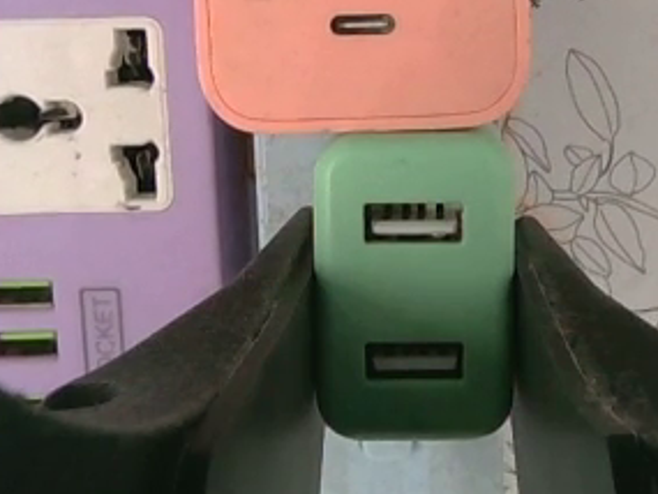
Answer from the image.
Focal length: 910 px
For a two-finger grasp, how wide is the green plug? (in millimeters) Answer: 25
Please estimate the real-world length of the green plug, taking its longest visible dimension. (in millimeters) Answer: 40
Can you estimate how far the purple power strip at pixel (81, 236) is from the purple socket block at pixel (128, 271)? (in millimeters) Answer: 10
